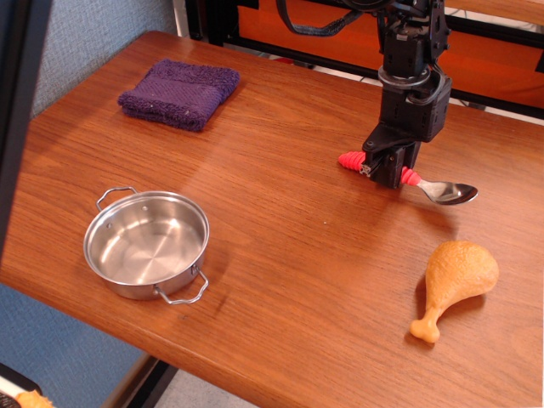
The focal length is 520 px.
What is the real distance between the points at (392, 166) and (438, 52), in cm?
9.8
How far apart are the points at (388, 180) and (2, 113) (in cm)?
37.1
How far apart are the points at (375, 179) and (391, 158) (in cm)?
4.2
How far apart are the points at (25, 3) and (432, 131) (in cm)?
33.9
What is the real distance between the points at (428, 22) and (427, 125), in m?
0.08
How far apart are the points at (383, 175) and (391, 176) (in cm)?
1.7
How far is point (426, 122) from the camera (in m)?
0.41
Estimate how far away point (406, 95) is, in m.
0.41
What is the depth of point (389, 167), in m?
0.44
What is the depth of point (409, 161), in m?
0.48
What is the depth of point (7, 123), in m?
0.14
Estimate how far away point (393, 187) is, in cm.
46.0
